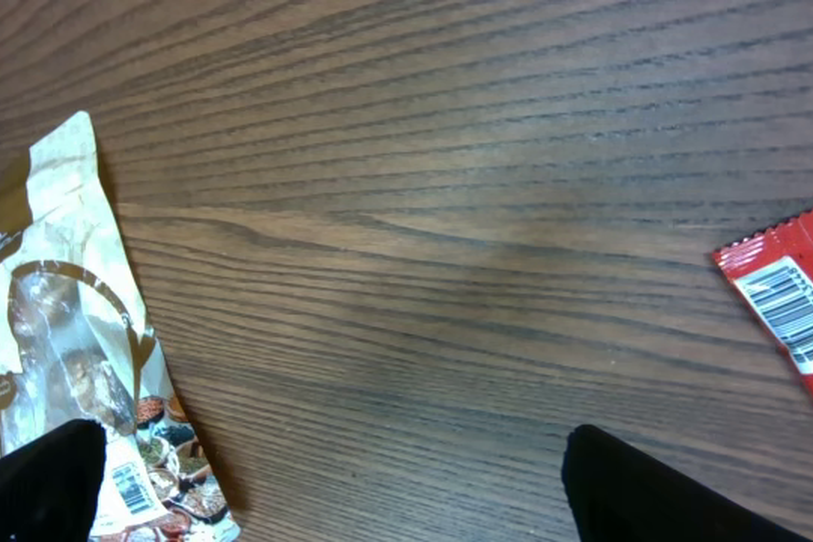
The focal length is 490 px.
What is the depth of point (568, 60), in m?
0.166
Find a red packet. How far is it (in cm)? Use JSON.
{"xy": [771, 264], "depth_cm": 14.9}
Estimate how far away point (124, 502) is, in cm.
22.4
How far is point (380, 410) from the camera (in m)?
0.204
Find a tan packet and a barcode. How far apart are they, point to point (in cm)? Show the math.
Tan packet: pixel (35, 301), depth ≈ 24.0 cm
Barcode: pixel (133, 490), depth ≈ 22.2 cm
Gap in the image plane ≈ 10.2 cm
Depth gap = 24.0 - 22.2 = 1.8 cm
Total distance = sqrt(gap in the image plane^2 + depth gap^2) = sqrt(10.2^2 + 1.8^2) = 10.4 cm
